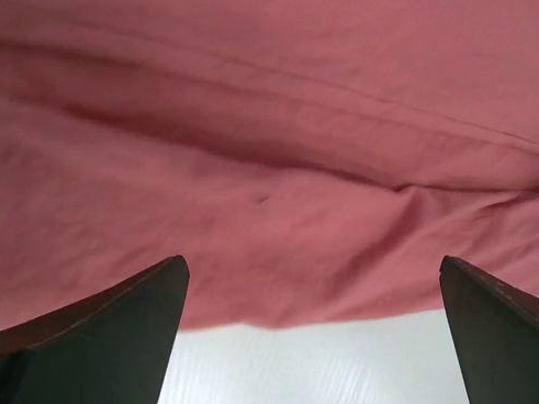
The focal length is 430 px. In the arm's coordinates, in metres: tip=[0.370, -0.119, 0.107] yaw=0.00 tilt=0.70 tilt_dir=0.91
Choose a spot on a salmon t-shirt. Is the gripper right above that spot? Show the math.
Salmon t-shirt: at (312, 121)
Going straight down, the gripper lands at: (229, 192)
Error right in the picture ≈ 0.048 m
Error up in the picture ≈ 0.034 m
Picture right, in the arm's axes = (cos(yaw), sin(yaw)) = (cos(0.00), sin(0.00)) = (1.000, 0.000)
Picture up, in the arm's axes = (-sin(yaw), cos(yaw)) = (0.000, 1.000)
Move = error right × picture right + error up × picture up = 0.048 × (1.000, 0.000) + 0.034 × (0.000, 1.000) = (0.048, 0.034) m
Target = tip + move = (0.370, -0.119) + (0.048, 0.034) = (0.418, -0.085) m
Length of the move = √(0.048² + 0.034²) = 0.059 m
Lined up (within 0.02 m)? 0.059 ≥ 0.02, so no
